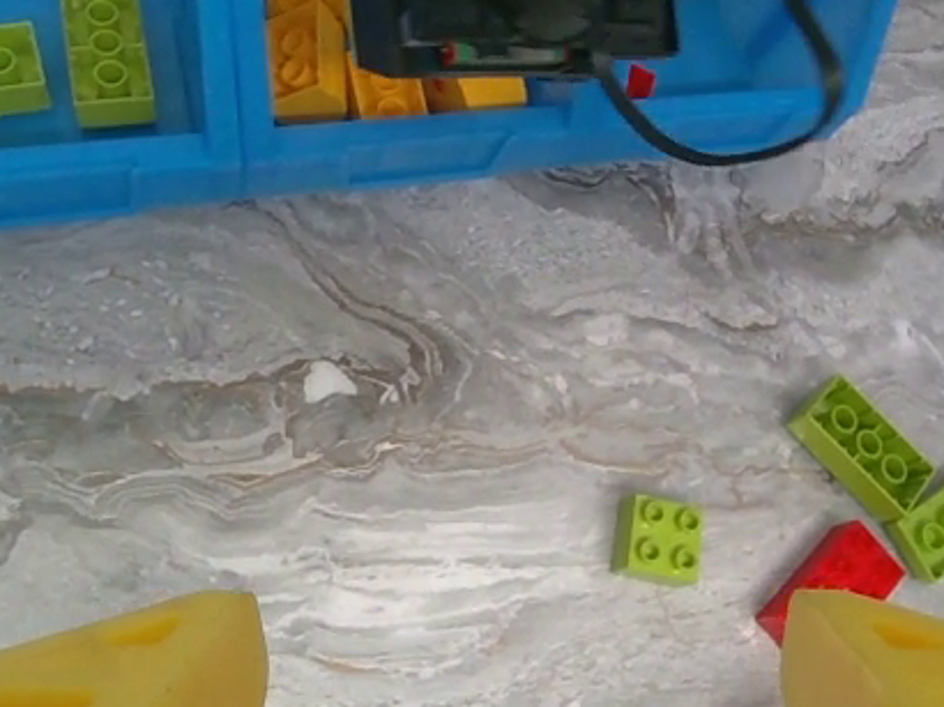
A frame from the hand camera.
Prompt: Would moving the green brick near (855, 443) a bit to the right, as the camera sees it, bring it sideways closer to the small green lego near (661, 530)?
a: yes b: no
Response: b

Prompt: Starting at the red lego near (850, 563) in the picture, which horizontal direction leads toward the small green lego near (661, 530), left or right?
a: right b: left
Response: b

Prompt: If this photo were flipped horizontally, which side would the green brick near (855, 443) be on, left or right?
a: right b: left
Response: b

